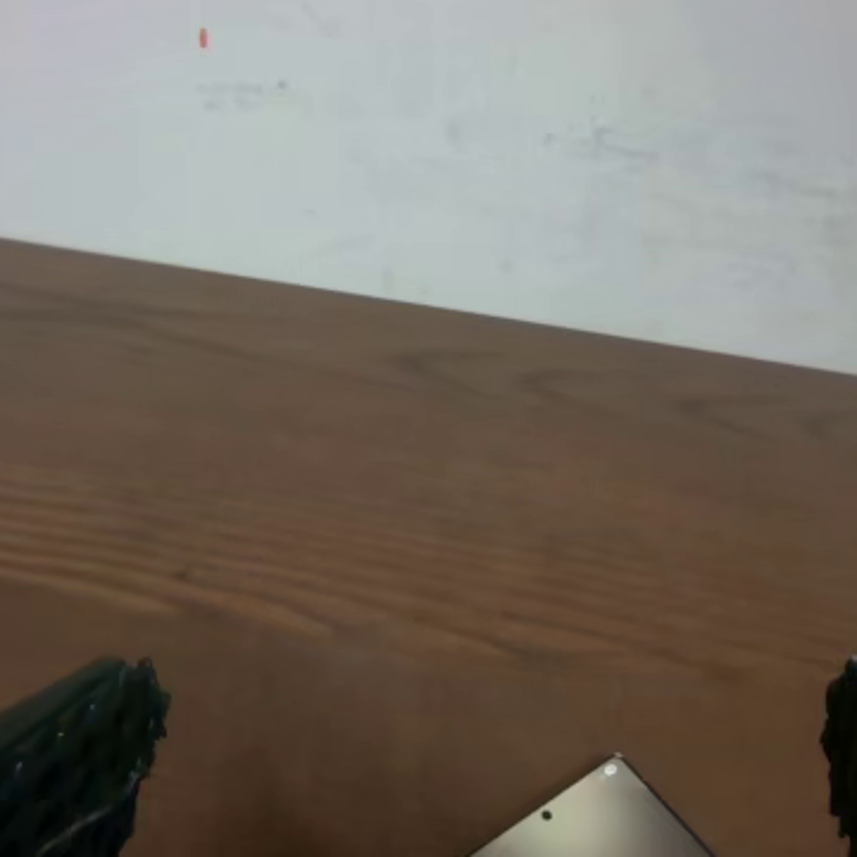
Prompt: Specify the displacement of the fingertips to the phone, resolved along the gripper's left-right, up-down and forward-back axes.
A. 4 centimeters left, then 16 centimeters down, then 10 centimeters forward
B. 4 centimeters left, then 16 centimeters up, then 10 centimeters forward
C. 4 centimeters right, then 16 centimeters up, then 10 centimeters forward
D. 4 centimeters right, then 16 centimeters down, then 10 centimeters forward
Response: D.

